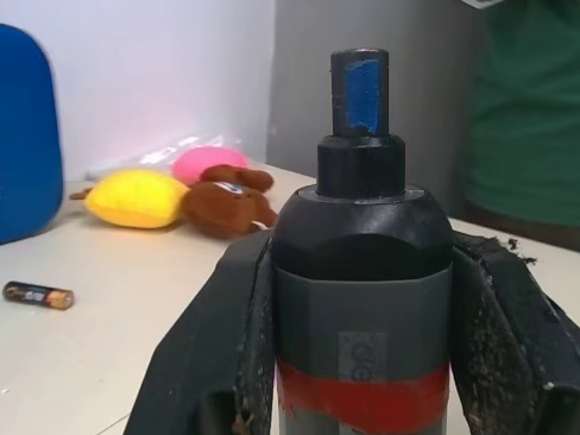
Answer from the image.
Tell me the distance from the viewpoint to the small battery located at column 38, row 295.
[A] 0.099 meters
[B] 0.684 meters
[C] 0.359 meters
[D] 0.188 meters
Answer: [C]
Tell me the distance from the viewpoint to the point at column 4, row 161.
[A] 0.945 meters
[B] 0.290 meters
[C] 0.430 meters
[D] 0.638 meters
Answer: [C]
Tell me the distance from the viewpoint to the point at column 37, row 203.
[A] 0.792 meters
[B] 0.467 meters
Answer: [B]
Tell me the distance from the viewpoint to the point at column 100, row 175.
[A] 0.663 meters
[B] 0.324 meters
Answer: [A]
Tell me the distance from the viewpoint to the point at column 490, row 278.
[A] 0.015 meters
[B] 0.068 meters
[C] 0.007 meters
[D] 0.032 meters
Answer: [B]
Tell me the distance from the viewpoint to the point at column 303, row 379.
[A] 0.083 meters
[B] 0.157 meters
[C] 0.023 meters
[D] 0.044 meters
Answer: [A]
